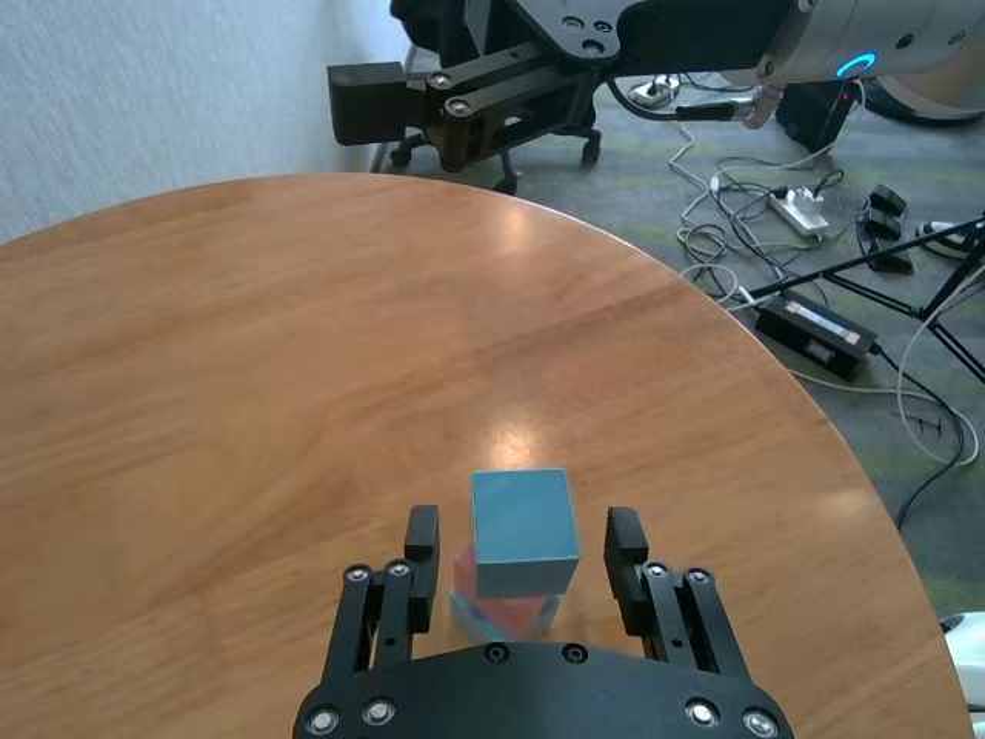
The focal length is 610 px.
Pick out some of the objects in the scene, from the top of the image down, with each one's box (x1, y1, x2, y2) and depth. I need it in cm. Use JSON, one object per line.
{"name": "white power strip", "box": [770, 186, 830, 237], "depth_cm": 163.6}
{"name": "black power adapter", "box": [756, 291, 877, 380], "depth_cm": 126.2}
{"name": "light blue block", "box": [471, 470, 580, 597], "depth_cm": 17.1}
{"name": "red block", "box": [454, 545, 551, 640], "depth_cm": 20.8}
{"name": "light blue block", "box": [449, 591, 560, 644], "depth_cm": 22.7}

